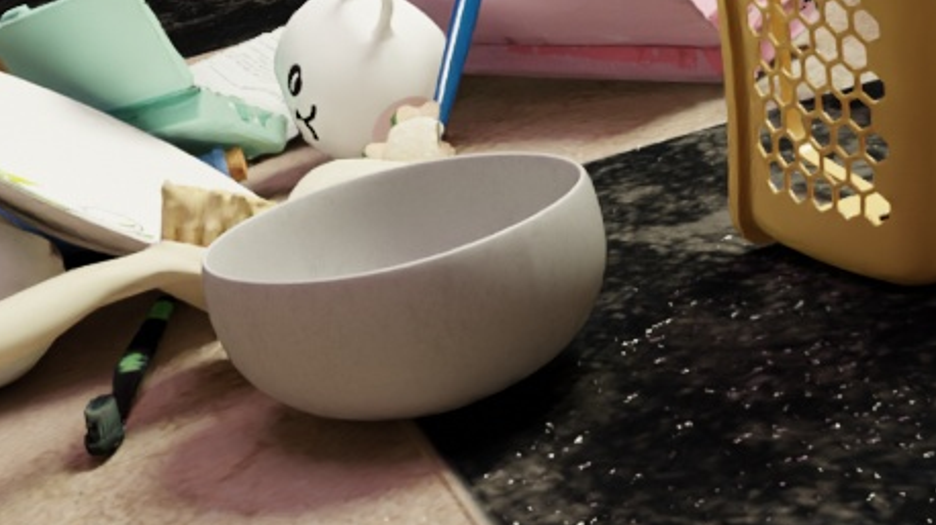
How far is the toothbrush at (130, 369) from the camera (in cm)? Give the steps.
Edges: (163, 296), (97, 461)
Actual size across the view: about 7.1 cm
Size in the image = sqrt((163 - 97)^2 + (461 - 296)^2) = 178 px
Focal length: about 1880 px
Depth = focal length * actual size / size in the image = 1880 * 7.1 / 178 = 75.0 cm
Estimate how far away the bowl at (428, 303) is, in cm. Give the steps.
Edges: (220, 341), (606, 240)
Actual size across the view: about 13.5 cm
Size in the image = sqrt((606 - 220)^2 + (341 - 240)^2) = 399 px
Depth = focal length * actual size / size in the image = 1880 * 13.5 / 399 = 63.6 cm
